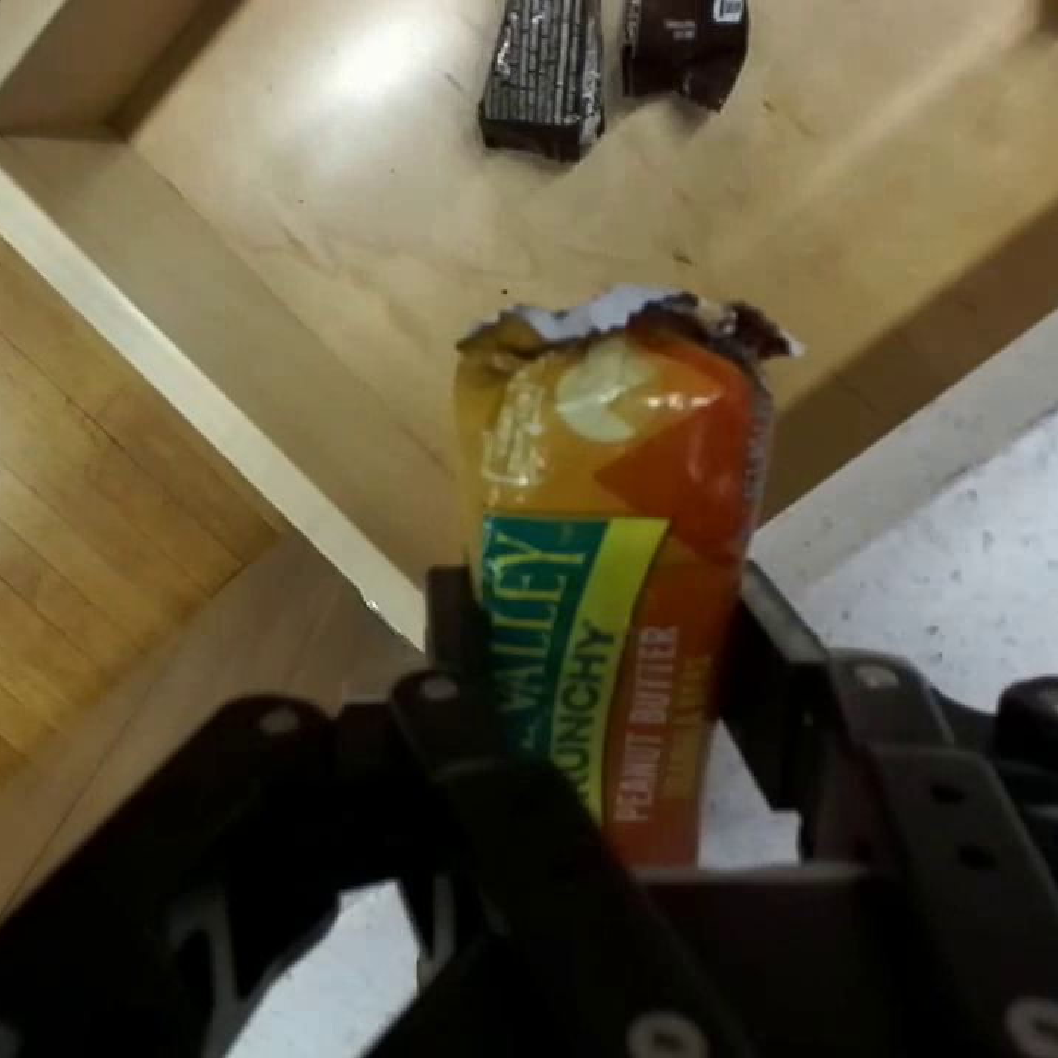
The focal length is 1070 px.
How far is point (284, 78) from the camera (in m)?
0.329
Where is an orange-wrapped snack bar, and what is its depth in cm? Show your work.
Pixel: (610, 589)
Edges: (470, 540), (737, 593)
Size in pixels = sqrt((737 - 470)^2 + (593 - 540)^2) = 272 px
Physical size ≈ 3.7 cm
Depth = focal length * physical size / size in pixels = 1070 * 3.7 / 272 = 14.6 cm
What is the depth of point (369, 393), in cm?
36.3
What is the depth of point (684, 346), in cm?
13.4
